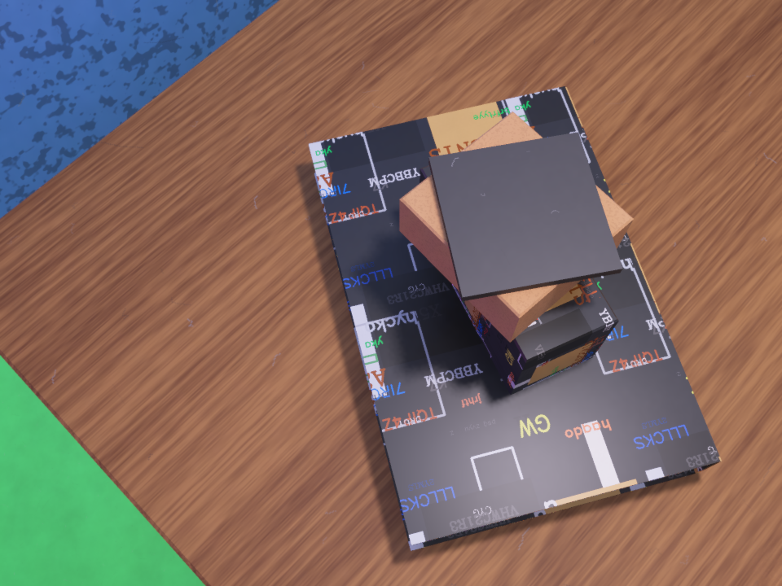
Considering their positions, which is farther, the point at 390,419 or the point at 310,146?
the point at 310,146

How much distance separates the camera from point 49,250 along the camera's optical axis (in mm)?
404

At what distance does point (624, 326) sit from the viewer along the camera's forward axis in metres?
0.354

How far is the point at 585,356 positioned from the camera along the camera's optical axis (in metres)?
0.339

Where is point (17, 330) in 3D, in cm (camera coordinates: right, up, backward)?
(-18.1, -1.8, -38.8)

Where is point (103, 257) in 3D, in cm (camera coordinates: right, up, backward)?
(-14.5, 1.8, -40.2)

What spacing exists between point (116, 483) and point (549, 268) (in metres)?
0.218

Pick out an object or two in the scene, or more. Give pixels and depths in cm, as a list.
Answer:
- book (451,376): 34.7 cm

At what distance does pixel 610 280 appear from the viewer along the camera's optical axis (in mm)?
363

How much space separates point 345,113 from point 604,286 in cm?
16.9

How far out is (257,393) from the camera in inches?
14.74

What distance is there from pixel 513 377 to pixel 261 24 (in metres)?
0.261

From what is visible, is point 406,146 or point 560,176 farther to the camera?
point 406,146

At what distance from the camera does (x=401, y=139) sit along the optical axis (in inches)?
15.46

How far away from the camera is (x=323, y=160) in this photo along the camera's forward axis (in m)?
0.389

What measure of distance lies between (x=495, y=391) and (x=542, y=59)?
0.204 metres

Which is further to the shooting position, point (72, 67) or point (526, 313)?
point (72, 67)

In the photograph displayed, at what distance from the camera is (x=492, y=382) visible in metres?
0.345
